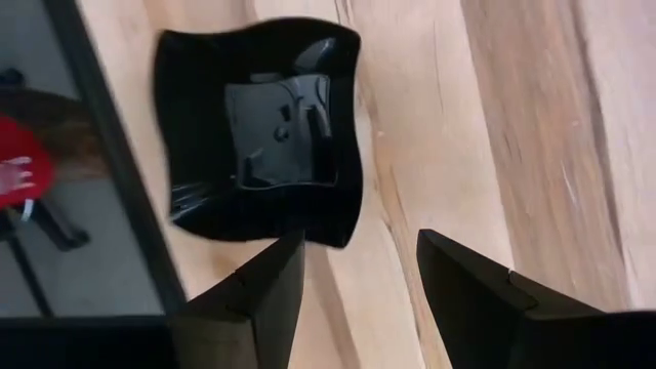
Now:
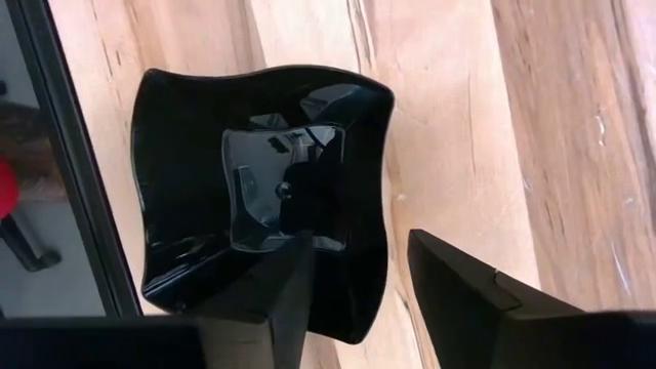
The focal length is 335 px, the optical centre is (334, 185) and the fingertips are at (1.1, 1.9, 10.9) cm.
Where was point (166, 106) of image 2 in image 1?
[178, 62]
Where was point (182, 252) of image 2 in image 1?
[199, 191]
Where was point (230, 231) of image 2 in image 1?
[236, 175]
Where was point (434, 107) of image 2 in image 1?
[405, 53]
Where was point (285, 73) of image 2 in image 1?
[274, 25]
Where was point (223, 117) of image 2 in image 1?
[225, 71]
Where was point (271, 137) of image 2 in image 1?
[265, 88]
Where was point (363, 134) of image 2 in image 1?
[339, 80]
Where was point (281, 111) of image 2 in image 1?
[273, 63]
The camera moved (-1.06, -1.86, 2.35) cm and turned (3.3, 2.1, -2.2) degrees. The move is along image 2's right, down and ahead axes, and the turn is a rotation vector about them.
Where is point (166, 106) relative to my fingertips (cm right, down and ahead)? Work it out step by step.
In image 1: (178, 62)
Lens distortion: small
Without the rotation = (178, 62) rotated by (-3.3, -2.1, 2.2) degrees = (171, 75)
Parallax in y = 75 - 106 = -31 px
Pixels from centre = 75 - 185 = -110 px
Depth = (focal length × move down - pixels from centre × move ahead) / parallax = (335 × (-1.86) - (-110) × 2.35) / (-31) = (-623.1 - (-258.5)) / (-31) = -364.6 / (-31) = 11.8 cm
Right of the camera = (x - centre x) × depth / focal length = (166 - 334) × 11.8 / 335 = -5.9 cm
Down from the camera = (y - centre y) × depth / focal length = (106 - 185) × 11.8 / 335 = -2.8 cm
From the fingertips = (right, down, depth) - fingertips = (-5.9, -2.8, 11.8) - (1.1, 1.9, 10.9) = (-7.0, -4.7, 0.9) cm
If I closed now, would that point be between the fingertips? no
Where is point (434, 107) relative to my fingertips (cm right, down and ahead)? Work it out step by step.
In image 1: (405, 53)
Lens distortion: small
Without the rotation = (405, 53) rotated by (-3.3, -2.1, 2.2) degrees = (395, 78)
Parallax in x = 395 - 434 = -39 px
Pixels from centre = 395 - 334 = 61 px
Depth = (focal length × move right - pixels from centre × move ahead) / parallax = (335 × (-1.06) - 61 × 2.35) / (-39) = (-355.1 - 143.35) / (-39) = -498.45 / (-39) = 12.8 cm
Right of the camera = (x - centre x) × depth / focal length = (434 - 334) × 12.8 / 335 = 3.8 cm
Down from the camera = (y - centre y) × depth / focal length = (107 - 185) × 12.8 / 335 = -3.0 cm
From the fingertips = (right, down, depth) - fingertips = (3.8, -3.0, 12.8) - (1.1, 1.9, 10.9) = (2.7, -4.9, 1.9) cm
If I closed now, would that point be between the fingertips? no
